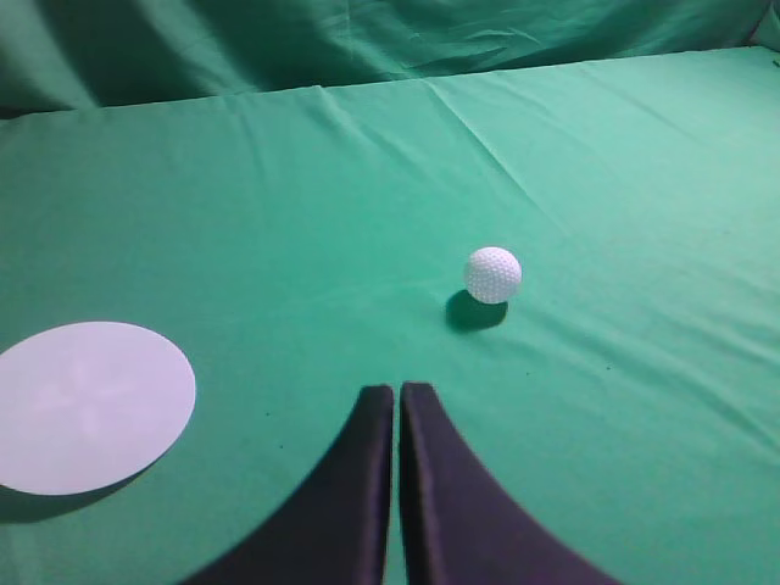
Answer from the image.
the dimpled white ball est. width:
3.7 cm.
less depth (the dimpled white ball vs the white round plate):
The white round plate.
the white round plate at column 99, row 395–the dimpled white ball at column 494, row 273 distance:
24.9 cm.
